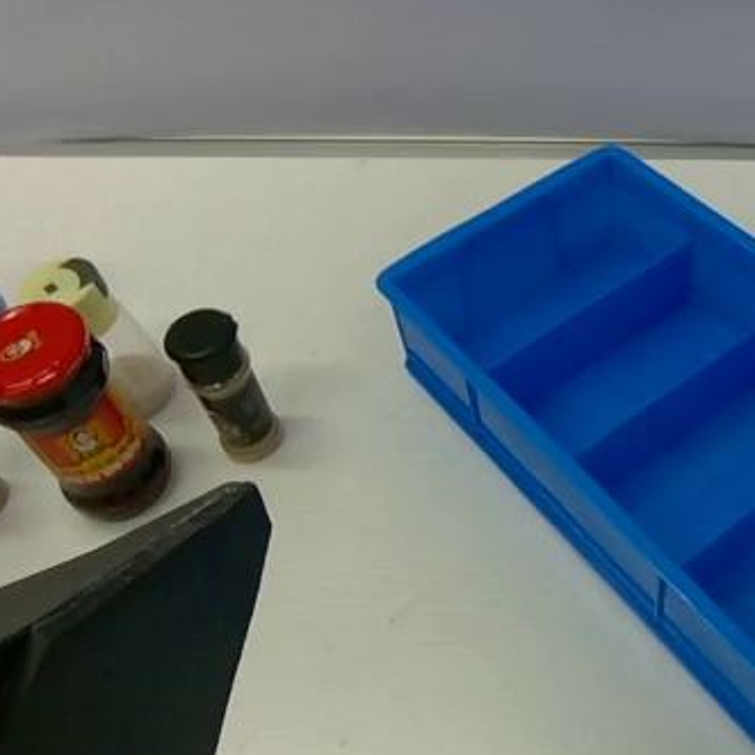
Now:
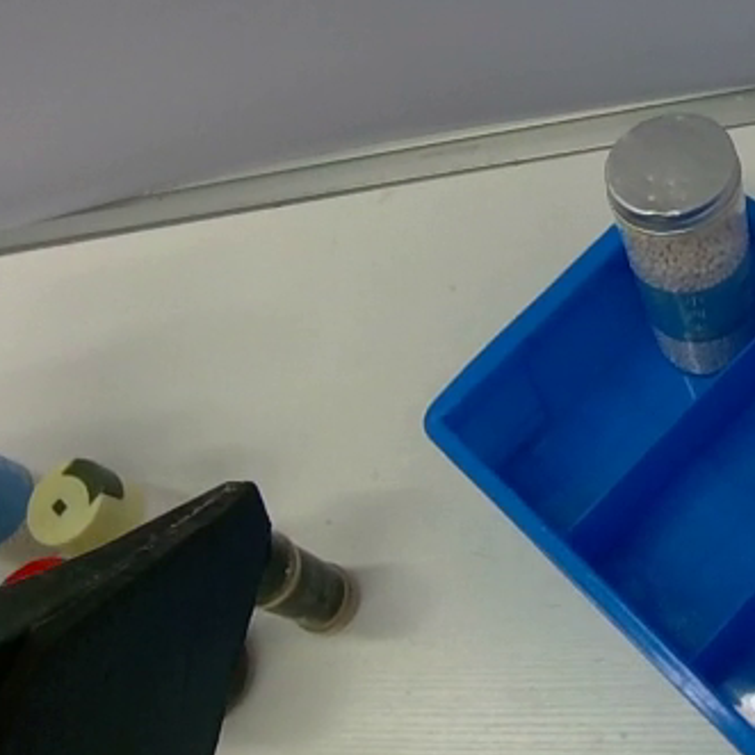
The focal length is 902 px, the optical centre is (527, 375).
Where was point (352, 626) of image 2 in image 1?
[272, 458]
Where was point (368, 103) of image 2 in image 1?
[363, 89]
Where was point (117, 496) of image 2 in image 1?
[103, 293]
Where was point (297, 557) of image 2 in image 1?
[248, 368]
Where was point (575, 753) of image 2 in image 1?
[450, 566]
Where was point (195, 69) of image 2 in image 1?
[230, 25]
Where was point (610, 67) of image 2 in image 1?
[561, 99]
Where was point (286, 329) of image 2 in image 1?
[255, 243]
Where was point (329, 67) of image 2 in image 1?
[340, 48]
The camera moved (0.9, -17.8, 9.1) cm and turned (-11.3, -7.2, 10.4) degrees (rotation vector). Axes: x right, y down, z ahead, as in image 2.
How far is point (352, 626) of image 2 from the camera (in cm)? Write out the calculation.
Same point in image 1: (272, 458)
Lens distortion: small
With the camera's turn undone = (272, 458) rotated by (11.3, 7.2, -10.4) degrees = (394, 314)
Parallax in y = 314 - 626 = -312 px
Pixels from centre = 314 - 375 = -61 px
Depth = (focal length · move down - pixels from centre · move ahead) / parallax = (902 · (-17.8) - (-61) · 9.1) / (-312) = (-16055.6 - (-555.1)) / (-312) = -15500.5 / (-312) = 49.7 cm
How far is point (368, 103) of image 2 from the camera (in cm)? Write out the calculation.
Same point in image 1: (363, 89)
Lens distortion: small
With the camera's turn undone = (363, 89) rotated by (11.3, 7.2, -10.4) degrees = (400, -86)
Parallax in y = -86 - 103 = -189 px
Pixels from centre = -86 - 375 = -461 px
Depth = (focal length · move down - pixels from centre · move ahead) / parallax = (902 · (-17.8) - (-461) · 9.1) / (-189) = (-16055.6 - (-4195.1)) / (-189) = -11860.5 / (-189) = 62.8 cm
